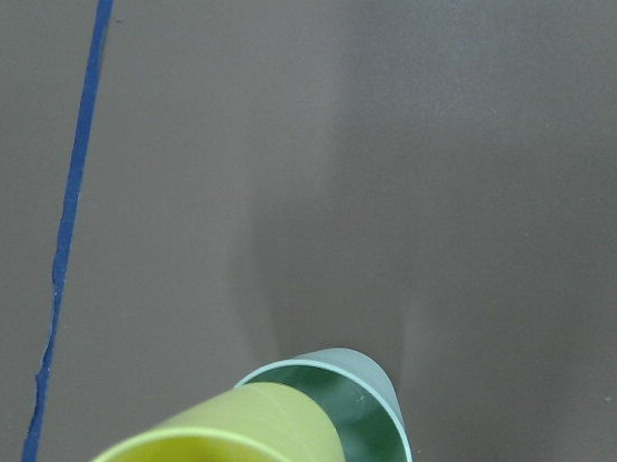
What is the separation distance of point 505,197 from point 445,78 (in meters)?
0.070

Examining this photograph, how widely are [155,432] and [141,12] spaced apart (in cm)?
26.5

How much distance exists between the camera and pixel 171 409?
0.291m

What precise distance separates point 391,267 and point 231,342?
0.323 ft

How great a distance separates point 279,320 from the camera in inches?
11.10

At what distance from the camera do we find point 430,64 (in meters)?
0.273

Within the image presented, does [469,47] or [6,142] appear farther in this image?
[6,142]

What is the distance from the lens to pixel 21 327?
31.2 centimetres

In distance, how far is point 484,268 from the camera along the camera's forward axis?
263 millimetres

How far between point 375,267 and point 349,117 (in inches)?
3.25

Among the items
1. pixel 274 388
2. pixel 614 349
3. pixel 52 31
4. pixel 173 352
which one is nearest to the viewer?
pixel 274 388

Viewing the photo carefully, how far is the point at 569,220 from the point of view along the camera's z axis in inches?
10.11

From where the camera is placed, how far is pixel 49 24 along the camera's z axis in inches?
12.52

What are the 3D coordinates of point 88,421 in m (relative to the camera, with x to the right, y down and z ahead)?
(-0.130, 0.112, 0.300)

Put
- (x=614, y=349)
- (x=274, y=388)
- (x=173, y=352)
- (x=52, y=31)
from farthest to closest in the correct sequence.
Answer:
(x=52, y=31), (x=173, y=352), (x=614, y=349), (x=274, y=388)

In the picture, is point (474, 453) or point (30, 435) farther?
point (30, 435)

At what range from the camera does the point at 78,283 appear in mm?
306

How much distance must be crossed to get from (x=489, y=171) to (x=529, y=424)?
129 mm

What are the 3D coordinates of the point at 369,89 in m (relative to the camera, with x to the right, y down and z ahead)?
(0.033, -0.077, 0.278)

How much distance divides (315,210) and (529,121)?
11.9 cm

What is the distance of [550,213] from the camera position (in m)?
0.259

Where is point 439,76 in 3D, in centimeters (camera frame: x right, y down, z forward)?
(6.9, -8.2, 27.2)

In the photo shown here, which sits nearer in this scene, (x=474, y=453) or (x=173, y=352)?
(x=474, y=453)
